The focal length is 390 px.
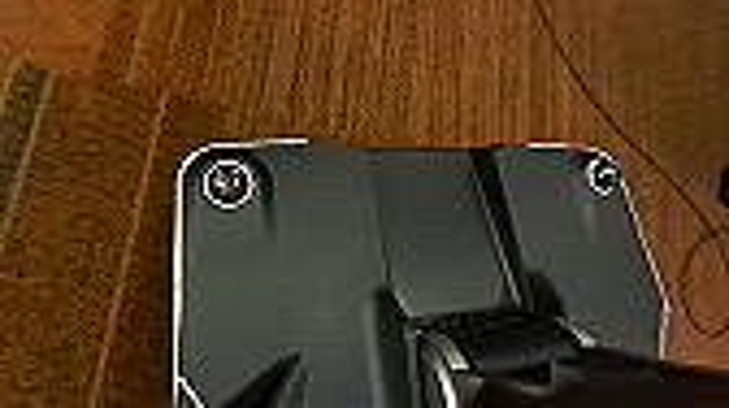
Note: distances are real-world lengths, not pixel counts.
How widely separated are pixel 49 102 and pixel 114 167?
0.479 ft

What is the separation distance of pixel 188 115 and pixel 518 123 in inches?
28.75

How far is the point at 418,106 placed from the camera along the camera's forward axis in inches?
34.16

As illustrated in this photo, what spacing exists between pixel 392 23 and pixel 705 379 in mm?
842

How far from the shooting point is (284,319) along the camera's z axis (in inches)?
16.60

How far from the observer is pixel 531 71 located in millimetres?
998

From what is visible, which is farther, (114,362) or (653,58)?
(653,58)

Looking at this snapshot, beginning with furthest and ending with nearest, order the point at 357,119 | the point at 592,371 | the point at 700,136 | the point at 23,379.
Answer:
the point at 700,136
the point at 357,119
the point at 23,379
the point at 592,371

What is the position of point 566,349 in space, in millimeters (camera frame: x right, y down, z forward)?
(200, 144, 389)

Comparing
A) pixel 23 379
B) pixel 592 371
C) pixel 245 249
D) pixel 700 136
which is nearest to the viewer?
pixel 592 371

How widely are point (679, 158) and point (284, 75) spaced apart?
110.9cm

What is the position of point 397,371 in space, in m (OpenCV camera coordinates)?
(0.034, 0.174, 0.409)

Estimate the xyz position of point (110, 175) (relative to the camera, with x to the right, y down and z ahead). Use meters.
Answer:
(-0.419, -0.047, 0.649)

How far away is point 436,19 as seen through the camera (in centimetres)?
93.3

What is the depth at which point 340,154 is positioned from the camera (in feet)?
1.620

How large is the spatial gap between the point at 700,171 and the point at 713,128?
0.174m

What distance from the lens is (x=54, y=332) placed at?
58.6cm

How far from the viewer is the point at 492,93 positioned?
0.943 meters

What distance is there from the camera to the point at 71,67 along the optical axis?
66.1 centimetres

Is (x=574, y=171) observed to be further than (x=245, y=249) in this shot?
Yes

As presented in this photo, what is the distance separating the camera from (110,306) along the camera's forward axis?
0.613 metres

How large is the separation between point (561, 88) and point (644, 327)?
2.232ft

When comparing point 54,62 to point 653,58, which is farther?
point 653,58
